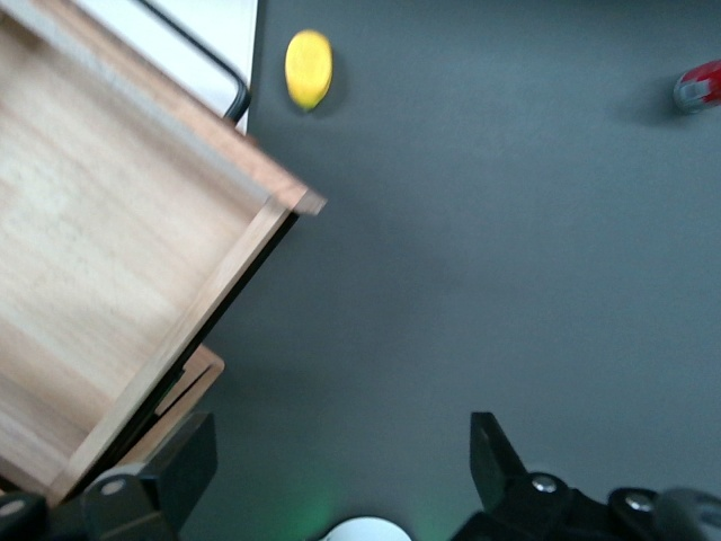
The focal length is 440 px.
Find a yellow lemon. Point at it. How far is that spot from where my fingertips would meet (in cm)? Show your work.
Where the fingertips would meet: pixel (338, 420), depth ≈ 15.5 cm
Yellow lemon: pixel (309, 56), depth ≈ 49.6 cm
Forward = object depth - fingertip depth = 49.6 - 15.5 = 34.1 cm
Right of the fingertips ≈ -5.5 cm
Down from the fingertips ≈ -29.9 cm
Total distance = √(forward² + right² + down²) = √(34.1² + (-5.5)² + (-29.9)²) = 45.7 cm
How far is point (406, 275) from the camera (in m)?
0.58
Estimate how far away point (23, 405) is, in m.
0.33
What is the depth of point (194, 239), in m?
0.33
